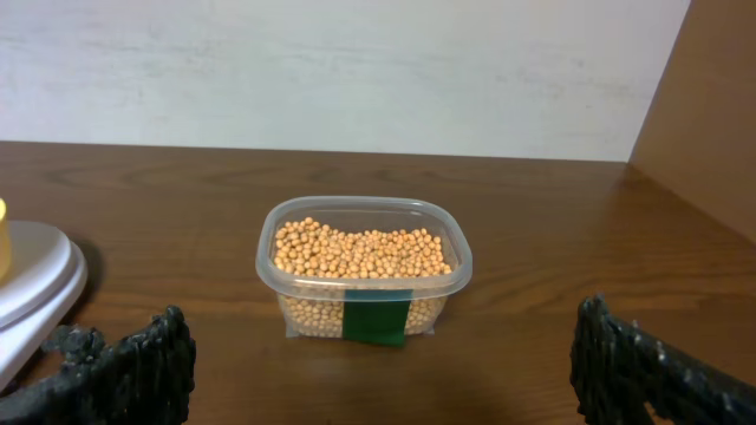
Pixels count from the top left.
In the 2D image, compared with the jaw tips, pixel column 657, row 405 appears lower.
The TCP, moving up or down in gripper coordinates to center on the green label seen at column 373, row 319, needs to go 5 inches down.
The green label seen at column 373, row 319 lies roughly 7 inches from the fingertips.
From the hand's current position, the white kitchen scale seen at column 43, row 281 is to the left.
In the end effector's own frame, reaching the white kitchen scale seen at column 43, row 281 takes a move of 10 inches to the left, 4 inches down and 6 inches forward.
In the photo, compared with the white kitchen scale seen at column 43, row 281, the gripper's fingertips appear lower.
